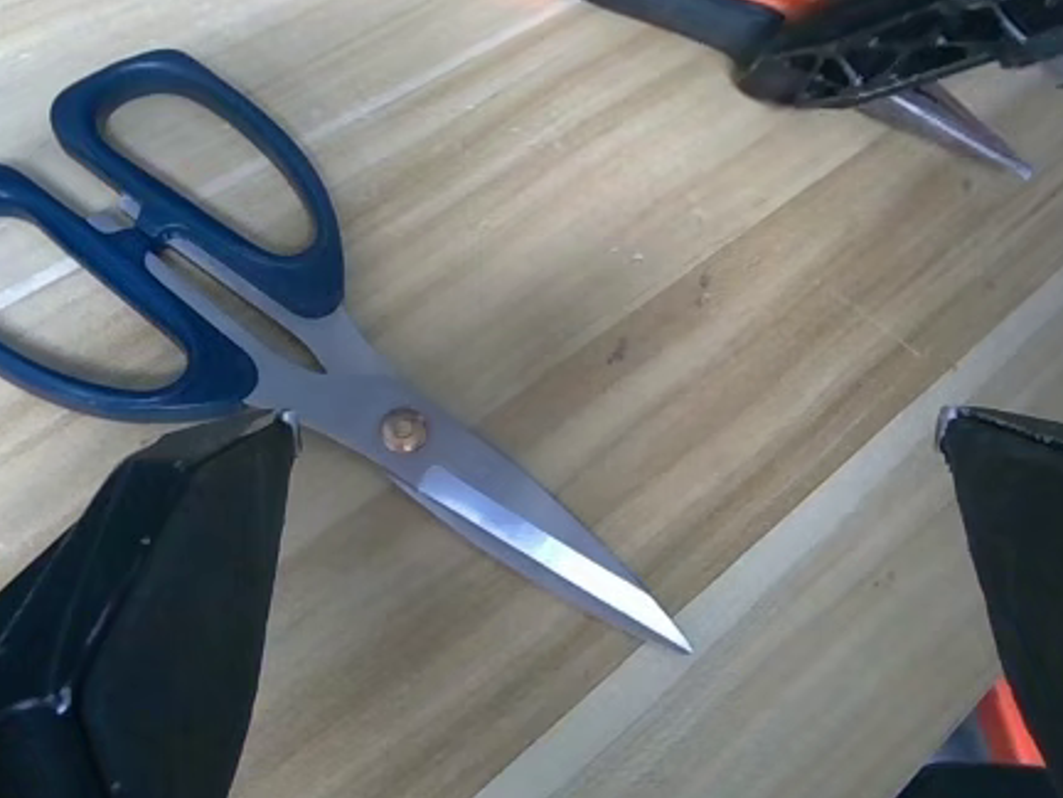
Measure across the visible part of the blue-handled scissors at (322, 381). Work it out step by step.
Real span ≈ 15.3 cm
Edges: (97, 217), (688, 648)
Span in the image = √((688 − 97)² + (648 − 217)²) = 731 px
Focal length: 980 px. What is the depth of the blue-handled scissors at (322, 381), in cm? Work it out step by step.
Depth = focal length × real span / span in the image = 980 × 15.3 / 731 = 20.5 cm
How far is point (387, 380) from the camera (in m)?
0.202
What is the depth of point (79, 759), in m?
0.062
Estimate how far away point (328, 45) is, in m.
0.243
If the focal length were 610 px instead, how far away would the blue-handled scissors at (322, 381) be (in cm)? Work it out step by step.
Depth = focal length × real span / span in the image = 610 × 15.3 / 731 = 12.8 cm
